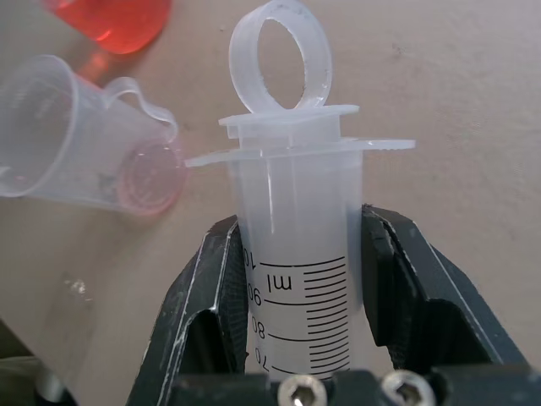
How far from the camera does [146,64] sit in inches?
9.45

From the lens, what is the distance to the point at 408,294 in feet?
0.21

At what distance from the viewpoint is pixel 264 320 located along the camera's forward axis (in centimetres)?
8.8

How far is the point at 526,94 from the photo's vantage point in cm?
13.8

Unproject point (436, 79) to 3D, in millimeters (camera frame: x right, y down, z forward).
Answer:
(78, -58, 152)

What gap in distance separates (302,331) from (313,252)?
2.2 centimetres

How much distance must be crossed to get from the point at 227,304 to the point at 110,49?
0.868 feet

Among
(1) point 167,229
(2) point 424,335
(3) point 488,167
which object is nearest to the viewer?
(2) point 424,335

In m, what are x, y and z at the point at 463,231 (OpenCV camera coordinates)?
(0.081, 0.011, 0.136)

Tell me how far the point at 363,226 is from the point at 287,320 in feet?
0.10

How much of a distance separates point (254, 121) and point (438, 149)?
0.340 feet

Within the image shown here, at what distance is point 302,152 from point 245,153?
0.01m

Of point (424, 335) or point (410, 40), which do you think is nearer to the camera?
point (424, 335)

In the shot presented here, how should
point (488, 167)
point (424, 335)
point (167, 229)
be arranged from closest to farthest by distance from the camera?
point (424, 335)
point (488, 167)
point (167, 229)

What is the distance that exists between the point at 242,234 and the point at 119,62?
23.2 cm

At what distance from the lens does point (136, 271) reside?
205 mm

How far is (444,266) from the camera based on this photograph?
0.209 feet

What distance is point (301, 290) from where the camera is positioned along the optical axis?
0.08 m

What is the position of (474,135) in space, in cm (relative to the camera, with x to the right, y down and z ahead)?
(8.9, -2.9, 14.2)

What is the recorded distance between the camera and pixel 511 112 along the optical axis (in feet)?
0.45

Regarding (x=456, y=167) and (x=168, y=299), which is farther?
(x=456, y=167)

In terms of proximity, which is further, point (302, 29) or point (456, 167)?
point (456, 167)

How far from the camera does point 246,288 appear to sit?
0.09 meters
